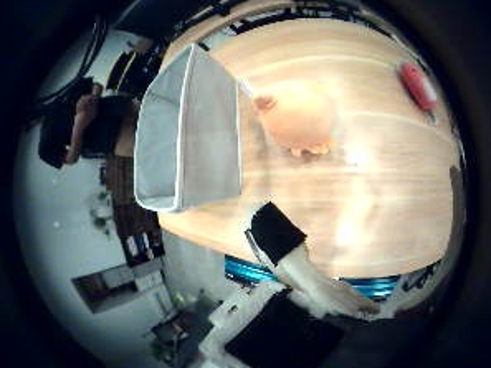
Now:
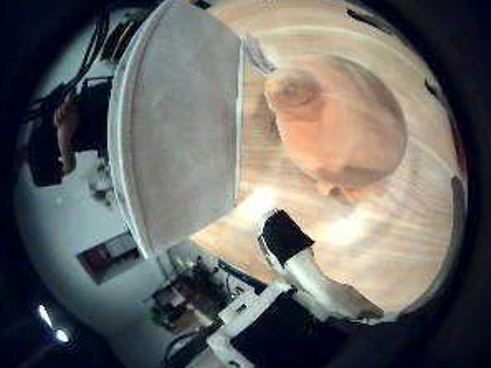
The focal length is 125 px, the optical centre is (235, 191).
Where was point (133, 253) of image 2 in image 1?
[130, 286]
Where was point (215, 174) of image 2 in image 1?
[226, 161]
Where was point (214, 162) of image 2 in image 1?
[225, 153]
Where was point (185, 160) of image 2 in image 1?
[210, 145]
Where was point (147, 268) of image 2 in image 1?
[147, 302]
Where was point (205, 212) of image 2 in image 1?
[220, 186]
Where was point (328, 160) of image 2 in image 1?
[287, 126]
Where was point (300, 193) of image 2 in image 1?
[286, 170]
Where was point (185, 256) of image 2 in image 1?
[187, 292]
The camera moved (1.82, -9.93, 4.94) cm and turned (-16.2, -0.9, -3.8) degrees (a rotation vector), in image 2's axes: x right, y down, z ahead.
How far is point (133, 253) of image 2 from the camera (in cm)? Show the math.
In image 1: (130, 286)
Lens distortion: too large to triangulate
Depth by eye ≈ 226.5 cm
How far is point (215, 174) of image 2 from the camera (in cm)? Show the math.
In image 1: (226, 161)
Lens distortion: small
With the camera's turn undone = (226, 161) rotated by (16.2, 0.9, 3.8) degrees = (231, 119)
Shift in y = 119 - 174 = -55 px
Pixels from centre = 119 - 191 = -72 px
Depth = (focal length · move down - pixels from centre · move ahead) / shift = (125 · (-9.93) - (-72) · 4.94) / (-55) = (-1241.25 - (-355.68)) / (-55) = -885.57 / (-55) = 16.1 cm
